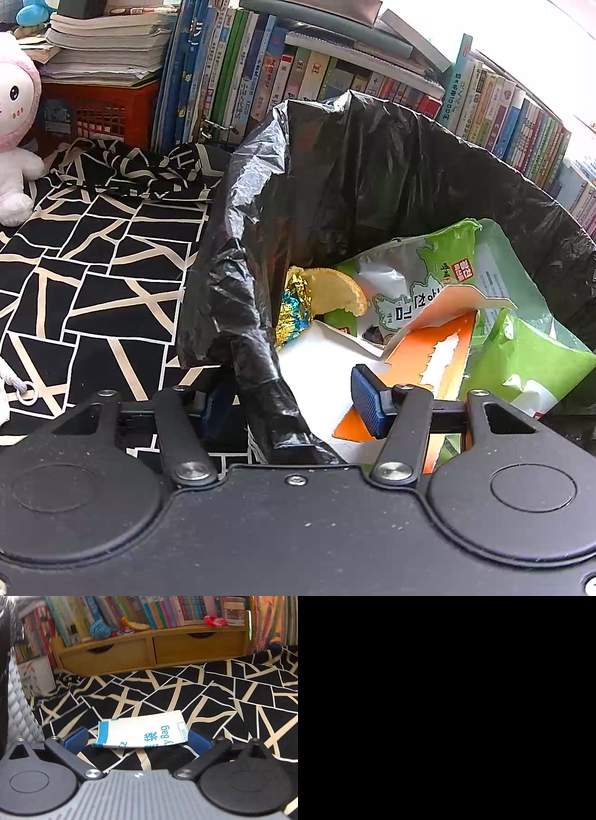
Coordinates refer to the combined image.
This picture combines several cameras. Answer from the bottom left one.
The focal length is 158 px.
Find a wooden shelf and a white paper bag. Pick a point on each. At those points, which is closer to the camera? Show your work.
Wooden shelf: pixel (151, 648), depth: about 34.4 cm
White paper bag: pixel (141, 731), depth: about 19.4 cm
Comparison: 19.4 < 34.4
Closer: white paper bag
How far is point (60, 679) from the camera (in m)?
0.38
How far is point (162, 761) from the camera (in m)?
0.15
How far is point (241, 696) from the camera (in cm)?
21.1
